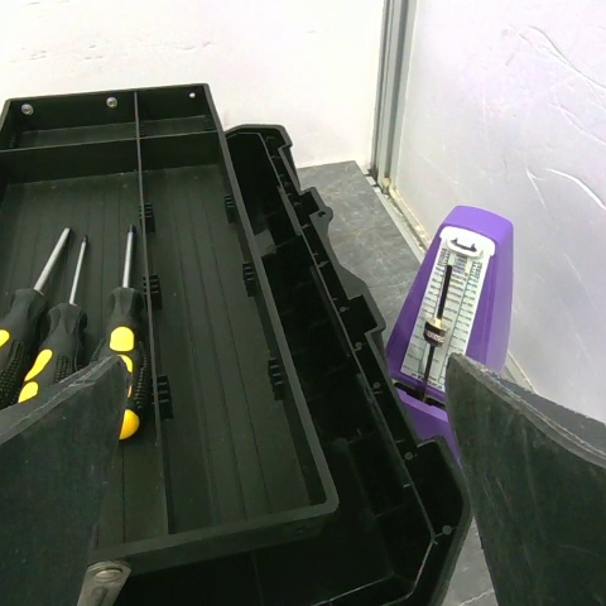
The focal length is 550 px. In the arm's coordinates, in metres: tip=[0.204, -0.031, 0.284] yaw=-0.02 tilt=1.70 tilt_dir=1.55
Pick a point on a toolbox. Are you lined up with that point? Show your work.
Toolbox: at (278, 472)
Spot straight below the gripper: (295, 513)
Error right in the image ~ -0.007 m
Error up in the image ~ 0.017 m
Image right, in the arm's axes = (cos(yaw), sin(yaw)) = (cos(-0.02), sin(-0.02)) = (1.000, -0.020)
Image up, in the arm's axes = (-sin(yaw), cos(yaw)) = (0.020, 1.000)
Move = error right * image right + error up * image up = -0.007 * (1.000, -0.020) + 0.017 * (0.020, 1.000) = (-0.007, 0.017) m
Goal = tip + move = (0.204, -0.031) + (-0.007, 0.017) = (0.197, -0.014) m
Length of the move = sqrt((-0.007)**2 + 0.017**2) = 0.018 m
Lined up (within 0.02 m)? 0.018 < 0.02, so yes
